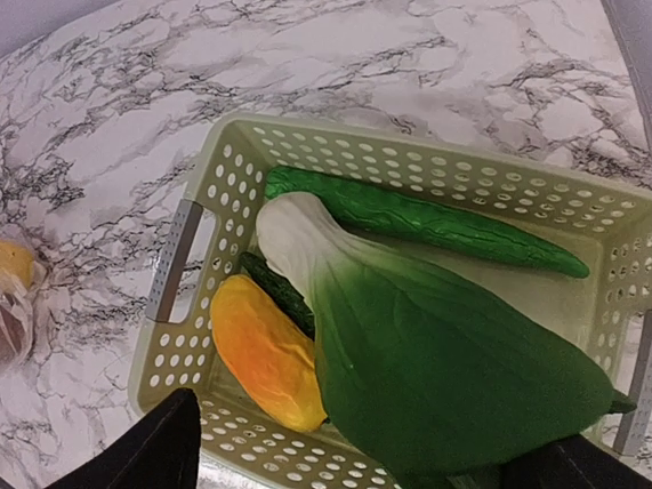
Q1. Would rotating the camera to the right push the basket at x=614, y=225 further from the centre of view?
A1. No.

Q2. A stop to keep the yellow fruit at x=10, y=261 from being shoved away by the gripper should go on which side of the yellow fruit at x=10, y=261, left or right, in the camera's view?
A2. Left.

Q3. To slide the basket at x=614, y=225 away from the centre of the photo, which side of it should I push, left or right?
A3. Left.

